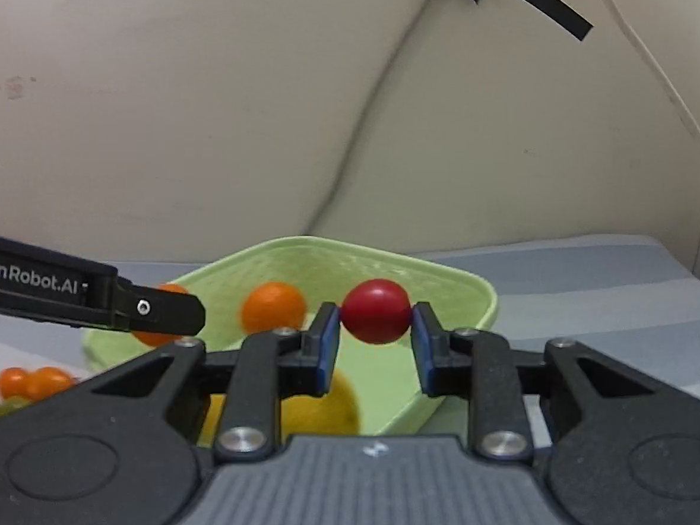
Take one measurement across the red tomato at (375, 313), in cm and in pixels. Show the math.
Physical size: about 2.2 cm
Edge pixels: (375, 278), (375, 344)
Size in the image = 344 - 278 = 66 px
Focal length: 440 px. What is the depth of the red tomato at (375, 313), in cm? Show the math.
Distance = focal length * physical size / size in the image = 440 * 2.2 / 66 = 14.7 cm
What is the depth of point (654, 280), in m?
0.29
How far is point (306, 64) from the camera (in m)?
0.35
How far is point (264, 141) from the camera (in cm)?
38.1
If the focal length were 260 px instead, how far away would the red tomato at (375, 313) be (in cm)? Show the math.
Distance = focal length * physical size / size in the image = 260 * 2.2 / 66 = 8.7 cm
